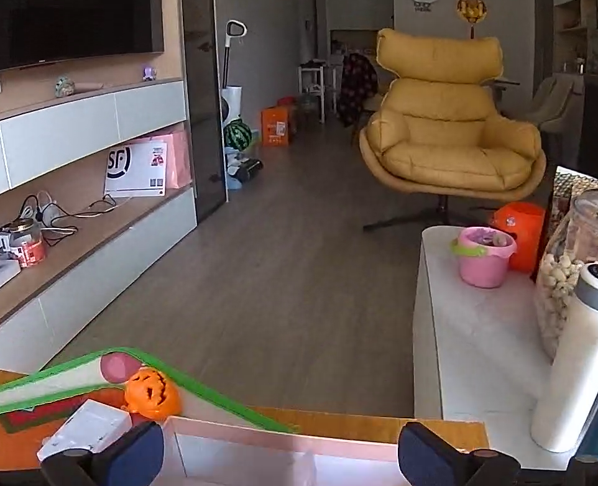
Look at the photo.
**Question:** Length of the straight line joining the surface at (242, 352) and the surface at (137, 357) in m?
**Answer:** 0.93 metres

**Question:** Work out how far the surface at (137, 357) is from the camera's viewpoint. In m, please.
**Answer:** 0.43 metres

**Question:** Tell me the depth offset from the surface at (201, 225) to the surface at (435, 10). In m, please.
**Answer:** 2.51 metres

**Question:** the depth at the surface at (362, 232) in m?
**Answer:** 2.21 metres

